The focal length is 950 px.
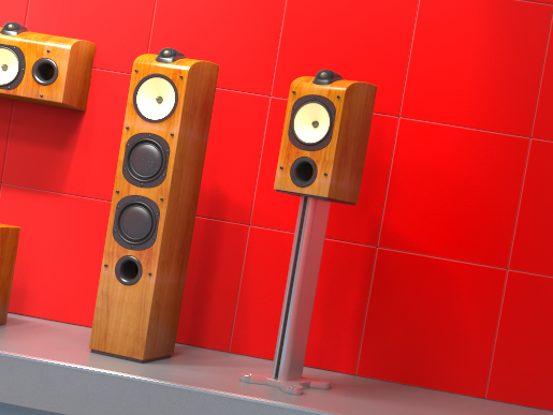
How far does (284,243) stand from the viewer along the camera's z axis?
12.0ft

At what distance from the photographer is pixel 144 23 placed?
3787mm

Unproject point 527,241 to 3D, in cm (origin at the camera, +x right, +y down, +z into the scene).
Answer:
(94, 13, 350)

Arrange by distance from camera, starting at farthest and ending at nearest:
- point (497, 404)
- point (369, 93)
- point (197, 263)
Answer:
1. point (197, 263)
2. point (497, 404)
3. point (369, 93)

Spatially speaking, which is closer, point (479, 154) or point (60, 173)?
point (479, 154)

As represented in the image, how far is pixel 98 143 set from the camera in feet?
12.5

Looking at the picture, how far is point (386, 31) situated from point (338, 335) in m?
1.17

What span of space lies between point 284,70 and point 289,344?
112cm

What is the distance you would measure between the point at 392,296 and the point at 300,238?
60 cm

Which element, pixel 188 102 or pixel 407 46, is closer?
pixel 188 102

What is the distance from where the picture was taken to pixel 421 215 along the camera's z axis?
3.58 metres

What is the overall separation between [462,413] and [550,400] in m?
0.51

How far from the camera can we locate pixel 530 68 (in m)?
3.52

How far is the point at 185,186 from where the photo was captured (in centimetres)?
329

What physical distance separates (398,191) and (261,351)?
31.9 inches

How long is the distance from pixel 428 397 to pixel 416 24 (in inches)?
54.9

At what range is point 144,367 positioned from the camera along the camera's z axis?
3131 millimetres

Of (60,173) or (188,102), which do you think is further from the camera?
(60,173)

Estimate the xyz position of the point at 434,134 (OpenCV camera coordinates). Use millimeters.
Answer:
(595, -276, 3575)

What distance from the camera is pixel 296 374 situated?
320cm

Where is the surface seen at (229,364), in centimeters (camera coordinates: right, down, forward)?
(-17, 57, 344)

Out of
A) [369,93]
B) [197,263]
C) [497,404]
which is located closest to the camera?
[369,93]

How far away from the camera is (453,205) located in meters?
3.55
